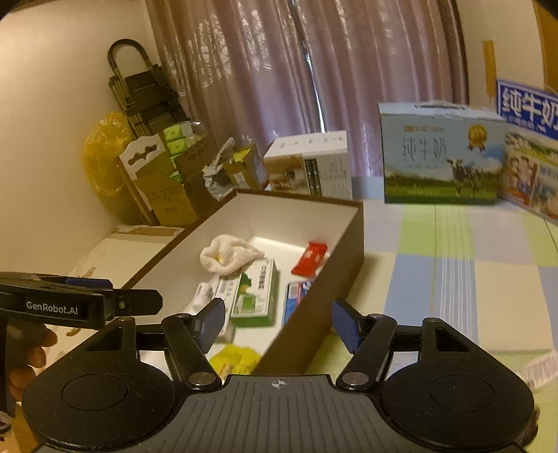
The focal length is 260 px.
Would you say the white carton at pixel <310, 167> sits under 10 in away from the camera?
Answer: no
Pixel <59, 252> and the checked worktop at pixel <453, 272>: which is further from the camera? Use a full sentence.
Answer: From the camera's viewpoint, the farther of pixel <59, 252> and the checked worktop at pixel <453, 272> is pixel <59, 252>.
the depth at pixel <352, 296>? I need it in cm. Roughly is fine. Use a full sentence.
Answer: The camera is separated from pixel <352, 296> by 37 cm.
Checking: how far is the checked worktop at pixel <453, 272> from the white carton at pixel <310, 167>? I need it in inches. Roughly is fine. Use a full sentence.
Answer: The distance from the checked worktop at pixel <453, 272> to the white carton at pixel <310, 167> is 13 in.
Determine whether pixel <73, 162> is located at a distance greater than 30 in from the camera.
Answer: yes
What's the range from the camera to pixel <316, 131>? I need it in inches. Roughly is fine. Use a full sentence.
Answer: The camera sees pixel <316, 131> at a depth of 54 in.
